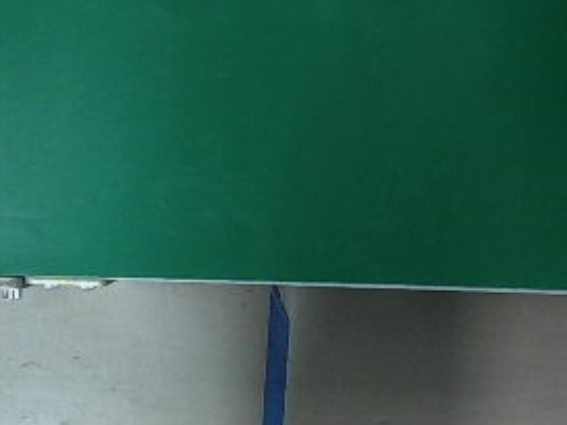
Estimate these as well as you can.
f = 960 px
What's the depth to the spot at pixel <127, 152>? I need it in meters. Leave out the unit.
0.386
Between the spot at pixel <19, 102> and the spot at pixel <142, 314>, which is nearer the lens?
spot at pixel <19, 102>
How far is the spot at pixel <73, 314> from me, looking through this camera? I need it in meters. Leave out the unit.
0.452
